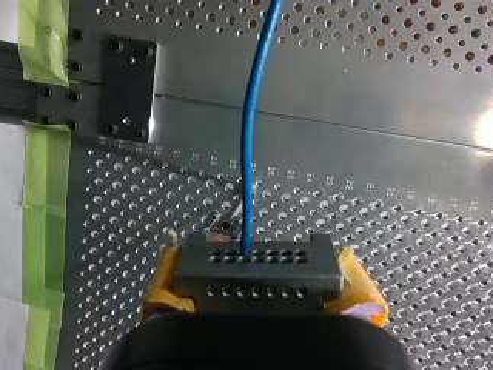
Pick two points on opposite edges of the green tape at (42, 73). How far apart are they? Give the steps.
True size: about 4.8 cm
Edges: (19, 43), (67, 43)
Size in the image = 67 - 19 = 48 px
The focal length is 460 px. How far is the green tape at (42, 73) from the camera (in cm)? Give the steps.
Depth = focal length * true size / size in the image = 460 * 4.8 / 48 = 46.0 cm
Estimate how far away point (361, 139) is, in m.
0.45
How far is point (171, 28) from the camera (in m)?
0.45
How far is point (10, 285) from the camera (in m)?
0.55
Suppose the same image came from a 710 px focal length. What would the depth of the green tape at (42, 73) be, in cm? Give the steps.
Depth = focal length * true size / size in the image = 710 * 4.8 / 48 = 71.0 cm
